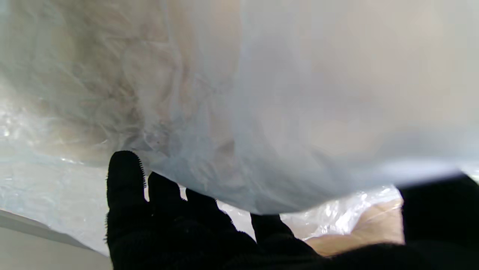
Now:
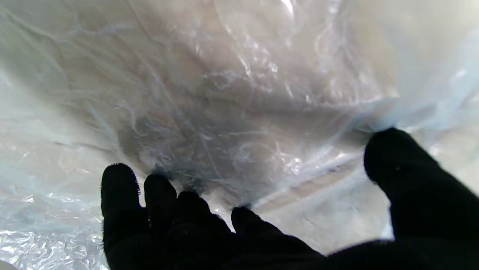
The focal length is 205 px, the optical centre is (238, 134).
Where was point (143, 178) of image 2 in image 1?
[106, 155]
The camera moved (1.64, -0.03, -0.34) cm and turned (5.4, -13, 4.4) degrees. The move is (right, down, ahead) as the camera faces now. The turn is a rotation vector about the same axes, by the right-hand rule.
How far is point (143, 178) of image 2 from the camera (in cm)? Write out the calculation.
Same point in image 1: (106, 155)
Lens distortion: small
Corrected for the turn = (106, 155) rotated by (-5.4, 13, -4.4) degrees = (165, 179)
Disparity in x = 165 - 143 = 22 px
Pixels from centre = 165 - 238 = -73 px
Depth = (focal length * move right - pixels from centre * move ahead) / disparity = (205 * 1.64 - (-73) * (-0.34)) / 22 = (336.2 - 24.82) / 22 = 311.38 / 22 = 14.2 cm
